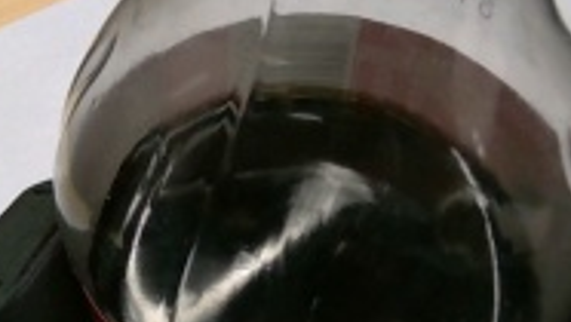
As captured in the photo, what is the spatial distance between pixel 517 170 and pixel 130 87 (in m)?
0.04

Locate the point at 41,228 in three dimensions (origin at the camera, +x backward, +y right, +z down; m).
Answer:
(-0.088, -0.033, 0.009)

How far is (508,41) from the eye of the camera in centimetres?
6.7

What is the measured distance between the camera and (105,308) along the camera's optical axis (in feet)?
0.25

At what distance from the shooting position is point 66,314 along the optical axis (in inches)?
3.40

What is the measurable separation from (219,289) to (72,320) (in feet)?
0.10

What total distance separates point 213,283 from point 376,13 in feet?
0.10

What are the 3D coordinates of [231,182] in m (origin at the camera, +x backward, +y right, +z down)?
(-0.067, -0.006, 0.002)

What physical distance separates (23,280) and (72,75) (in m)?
0.26

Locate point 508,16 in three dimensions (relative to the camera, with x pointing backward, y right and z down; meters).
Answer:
(-0.065, 0.021, -0.014)

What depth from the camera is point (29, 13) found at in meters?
0.38

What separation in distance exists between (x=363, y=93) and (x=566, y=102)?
24mm

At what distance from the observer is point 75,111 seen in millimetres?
79

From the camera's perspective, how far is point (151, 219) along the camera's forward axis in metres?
0.07

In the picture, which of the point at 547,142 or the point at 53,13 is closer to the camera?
the point at 547,142

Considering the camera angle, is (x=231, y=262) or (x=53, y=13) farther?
(x=53, y=13)

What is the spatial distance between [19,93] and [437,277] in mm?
286

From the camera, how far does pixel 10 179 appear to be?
0.28 metres

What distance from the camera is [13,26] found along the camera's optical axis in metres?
0.34

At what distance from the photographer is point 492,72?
67 mm
